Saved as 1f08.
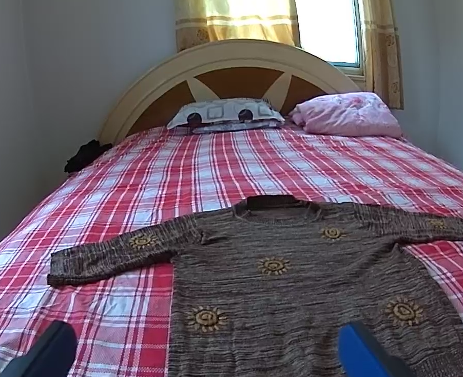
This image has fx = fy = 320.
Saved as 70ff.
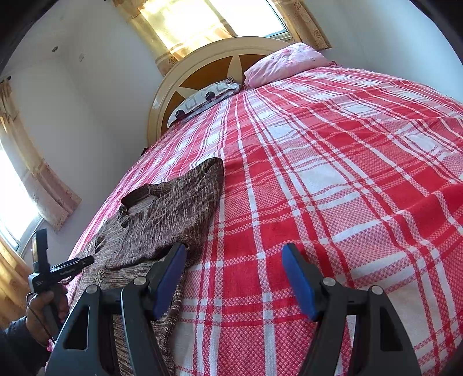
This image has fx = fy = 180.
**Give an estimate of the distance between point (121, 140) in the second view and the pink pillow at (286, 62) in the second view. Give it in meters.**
approx 1.96 m

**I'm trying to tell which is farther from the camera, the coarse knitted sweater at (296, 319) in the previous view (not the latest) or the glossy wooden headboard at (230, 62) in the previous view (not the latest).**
The glossy wooden headboard is further away.

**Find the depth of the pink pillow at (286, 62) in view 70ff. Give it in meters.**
The depth is 0.84 m.

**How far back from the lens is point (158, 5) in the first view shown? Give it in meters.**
It's roughly 1.81 m from the lens.

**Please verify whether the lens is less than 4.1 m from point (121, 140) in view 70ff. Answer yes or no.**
yes

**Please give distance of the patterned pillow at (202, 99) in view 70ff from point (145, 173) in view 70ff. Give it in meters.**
About 0.82 m, straight-line.

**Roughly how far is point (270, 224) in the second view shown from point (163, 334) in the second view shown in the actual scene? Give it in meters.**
Estimated: 0.13 m.

